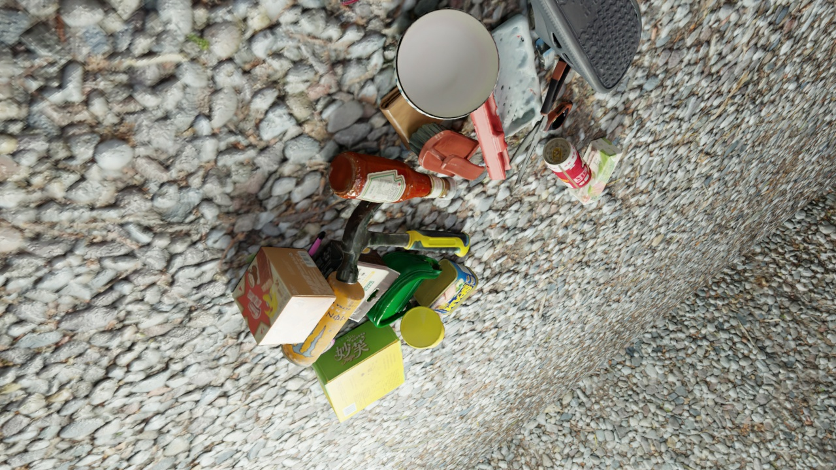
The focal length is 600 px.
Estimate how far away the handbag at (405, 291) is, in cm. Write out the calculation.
Edges: (435, 259), (375, 326)
True size parallel to the image plane ≈ 15.1 cm
Size in the image = √((435 − 375)² + (326 − 259)²) = 90 px
Depth = focal length × true size ÷ size in the image = 600 × 15.1 ÷ 90 = 100.7 cm
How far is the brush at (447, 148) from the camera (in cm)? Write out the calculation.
Edges: (410, 138), (485, 169)
True size parallel to the image plane ≈ 10.7 cm
Size in the image = √((485 − 410)² + (169 − 138)²) = 81 px
Depth = focal length × true size ÷ size in the image = 600 × 10.7 ÷ 81 = 79.3 cm
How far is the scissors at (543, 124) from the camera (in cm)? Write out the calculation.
Edges: (562, 59), (514, 191)
True size parallel to the image plane ≈ 20.6 cm
Size in the image = √((562 − 514)² + (191 − 59)²) = 140 px
Depth = focal length × true size ÷ size in the image = 600 × 20.6 ÷ 140 = 88.3 cm
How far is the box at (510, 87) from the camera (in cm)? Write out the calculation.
Edges: (528, 21), (488, 174)
True size parallel to the image plane ≈ 21.1 cm
Size in the image = √((528 − 488)² + (174 − 21)²) = 158 px
Depth = focal length × true size ÷ size in the image = 600 × 21.1 ÷ 158 = 80.1 cm
